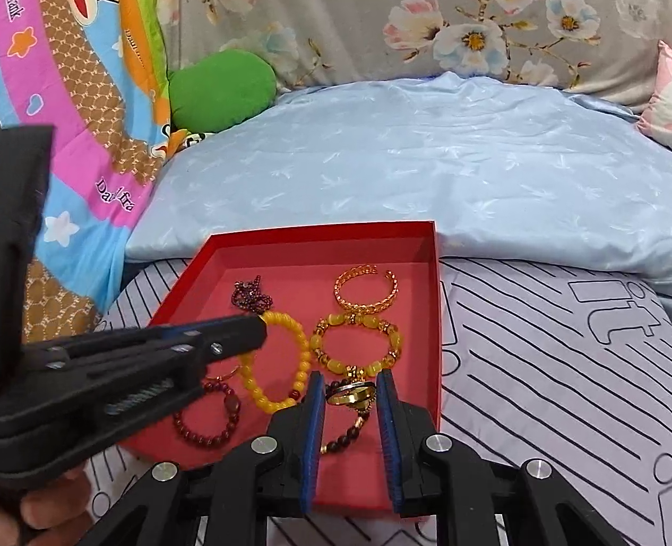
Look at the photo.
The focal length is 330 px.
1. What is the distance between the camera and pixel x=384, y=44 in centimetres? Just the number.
80.5
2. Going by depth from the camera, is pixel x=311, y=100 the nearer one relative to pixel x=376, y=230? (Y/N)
N
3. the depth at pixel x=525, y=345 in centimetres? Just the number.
22.2
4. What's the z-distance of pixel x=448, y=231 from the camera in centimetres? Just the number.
29.5
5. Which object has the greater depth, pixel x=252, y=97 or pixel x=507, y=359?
pixel x=252, y=97
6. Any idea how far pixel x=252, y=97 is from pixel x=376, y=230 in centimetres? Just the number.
79.5
